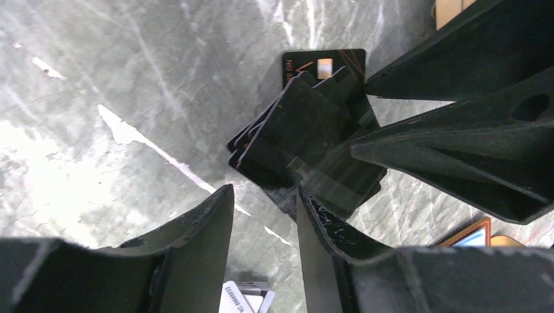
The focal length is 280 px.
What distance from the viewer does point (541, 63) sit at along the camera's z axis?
127mm

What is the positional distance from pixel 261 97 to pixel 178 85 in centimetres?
4.4

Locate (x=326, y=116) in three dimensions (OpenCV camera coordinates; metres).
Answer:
(0.026, -0.021, 0.144)

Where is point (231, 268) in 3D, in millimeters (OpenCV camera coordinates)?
(-30, 73, 187)

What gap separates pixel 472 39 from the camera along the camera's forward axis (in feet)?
0.41

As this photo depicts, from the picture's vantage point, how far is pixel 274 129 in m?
0.14

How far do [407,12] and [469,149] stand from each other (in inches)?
3.91

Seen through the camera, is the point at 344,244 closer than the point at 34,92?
Yes

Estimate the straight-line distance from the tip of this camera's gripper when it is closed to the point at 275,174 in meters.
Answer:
0.01

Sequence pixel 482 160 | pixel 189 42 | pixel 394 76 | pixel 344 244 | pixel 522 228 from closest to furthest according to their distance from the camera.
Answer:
pixel 344 244, pixel 482 160, pixel 189 42, pixel 394 76, pixel 522 228

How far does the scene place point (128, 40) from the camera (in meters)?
0.13

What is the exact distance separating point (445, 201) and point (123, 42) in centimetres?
25.6

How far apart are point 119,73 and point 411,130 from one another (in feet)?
0.44

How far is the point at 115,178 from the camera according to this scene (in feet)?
0.47

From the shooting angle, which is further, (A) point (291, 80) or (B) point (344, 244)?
(A) point (291, 80)

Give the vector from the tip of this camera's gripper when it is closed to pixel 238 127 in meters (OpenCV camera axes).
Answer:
(-0.015, -0.035, 0.008)

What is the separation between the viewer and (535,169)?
0.11 m

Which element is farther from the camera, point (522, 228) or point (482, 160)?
point (522, 228)

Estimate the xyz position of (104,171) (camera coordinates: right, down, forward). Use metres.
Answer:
(-0.087, 0.007, 0.142)

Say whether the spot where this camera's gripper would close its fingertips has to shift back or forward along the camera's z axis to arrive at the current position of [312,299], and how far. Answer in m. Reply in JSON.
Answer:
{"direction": "back", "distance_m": 0.067}

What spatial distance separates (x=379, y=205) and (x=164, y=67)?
172mm

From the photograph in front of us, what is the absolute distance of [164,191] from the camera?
0.509ft

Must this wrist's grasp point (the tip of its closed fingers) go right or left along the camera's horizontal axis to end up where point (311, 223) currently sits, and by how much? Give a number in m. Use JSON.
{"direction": "right", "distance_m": 0.018}

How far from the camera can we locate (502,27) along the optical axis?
0.389ft

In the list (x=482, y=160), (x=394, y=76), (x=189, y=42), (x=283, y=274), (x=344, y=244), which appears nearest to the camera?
(x=344, y=244)

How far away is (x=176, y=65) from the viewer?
137 millimetres

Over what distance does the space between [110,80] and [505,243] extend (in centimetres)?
35.6
